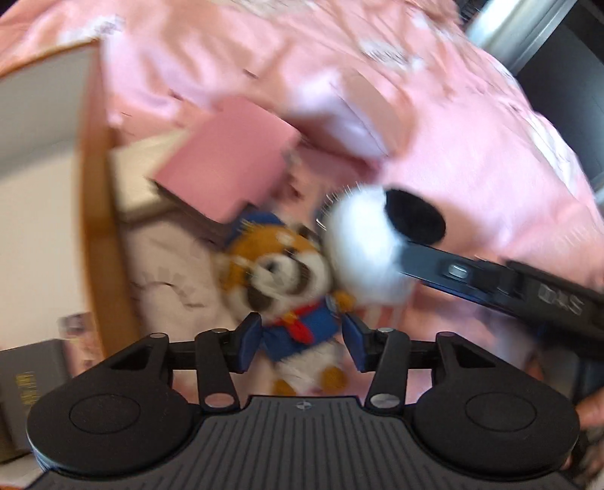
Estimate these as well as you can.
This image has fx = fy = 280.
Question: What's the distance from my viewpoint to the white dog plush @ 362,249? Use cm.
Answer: Close to 16.2 cm.

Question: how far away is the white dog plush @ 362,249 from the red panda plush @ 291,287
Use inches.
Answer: Just about 1.9 in.

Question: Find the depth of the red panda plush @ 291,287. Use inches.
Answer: 6.4 in, roughly.

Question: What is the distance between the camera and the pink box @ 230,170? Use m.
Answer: About 0.174 m.

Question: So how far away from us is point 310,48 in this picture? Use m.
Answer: Point 310,48 sits about 0.318 m away.

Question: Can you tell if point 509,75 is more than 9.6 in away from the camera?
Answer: Yes.

